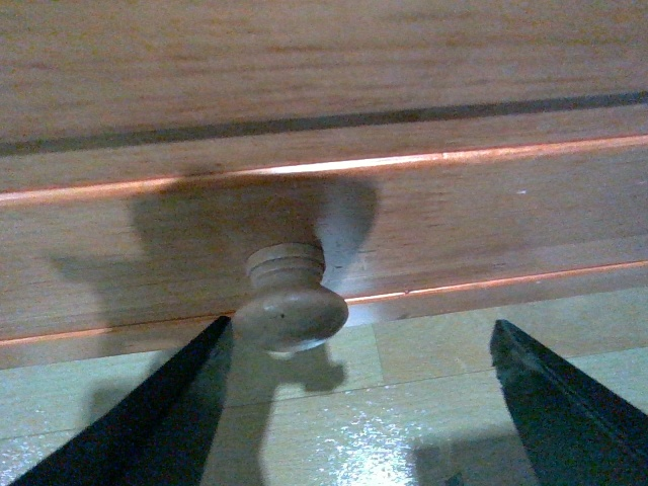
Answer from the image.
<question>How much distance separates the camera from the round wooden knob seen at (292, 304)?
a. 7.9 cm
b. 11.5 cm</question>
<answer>a. 7.9 cm</answer>
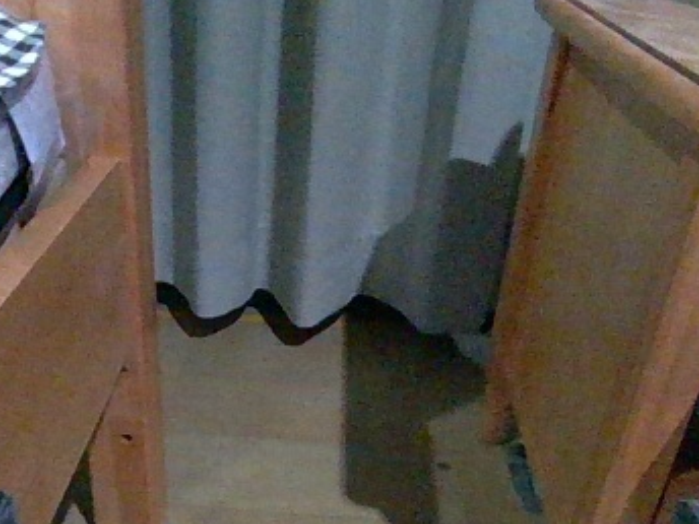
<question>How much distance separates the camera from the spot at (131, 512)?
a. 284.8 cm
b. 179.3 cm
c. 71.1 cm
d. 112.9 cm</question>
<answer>c. 71.1 cm</answer>
